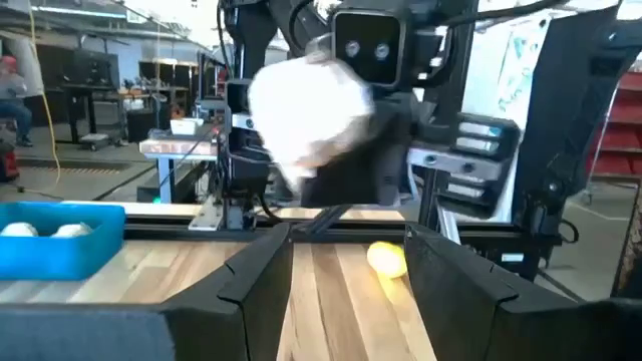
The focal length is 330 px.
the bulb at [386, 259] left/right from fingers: 3.2 inches to the right
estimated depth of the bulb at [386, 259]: 18.7 inches
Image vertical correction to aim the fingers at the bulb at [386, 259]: down
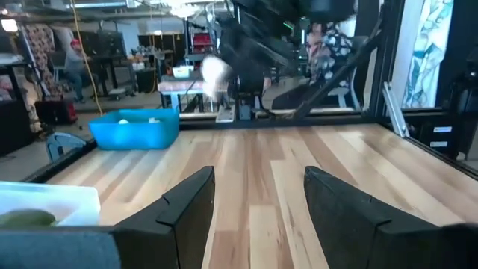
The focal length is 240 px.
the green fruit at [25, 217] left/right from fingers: 9.5 inches to the left
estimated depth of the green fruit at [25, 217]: 10.1 inches
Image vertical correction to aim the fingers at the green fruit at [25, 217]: down
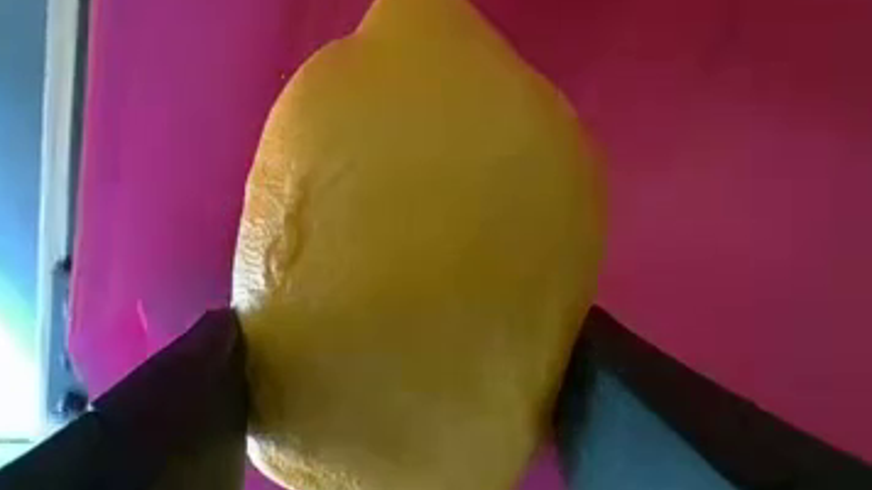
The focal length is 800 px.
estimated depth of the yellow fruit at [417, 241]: 3.4 inches
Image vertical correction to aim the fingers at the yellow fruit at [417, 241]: up
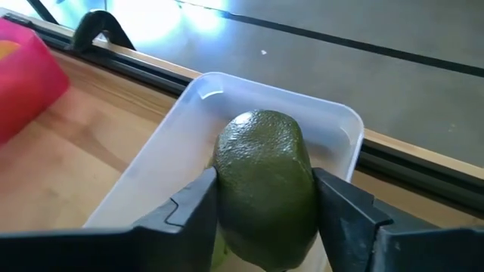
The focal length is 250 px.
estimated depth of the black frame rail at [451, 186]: 6.9 inches
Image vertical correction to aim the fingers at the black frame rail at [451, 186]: down
